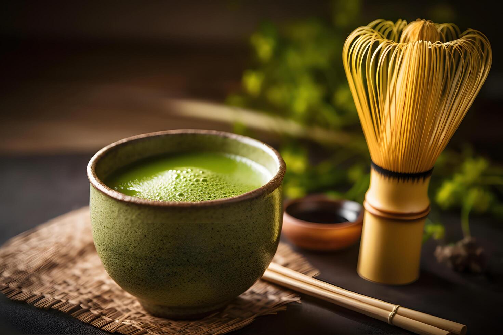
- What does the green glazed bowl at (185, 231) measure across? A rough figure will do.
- Just about 8 cm.
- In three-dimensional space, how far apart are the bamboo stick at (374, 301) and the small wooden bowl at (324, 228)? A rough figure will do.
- About 6 cm, straight-line.
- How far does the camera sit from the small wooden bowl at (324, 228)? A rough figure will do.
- Roughly 39 cm.
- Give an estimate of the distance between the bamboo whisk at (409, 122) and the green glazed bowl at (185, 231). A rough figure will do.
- I get 12 cm.
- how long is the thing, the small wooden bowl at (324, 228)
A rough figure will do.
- Approximately 4 cm.
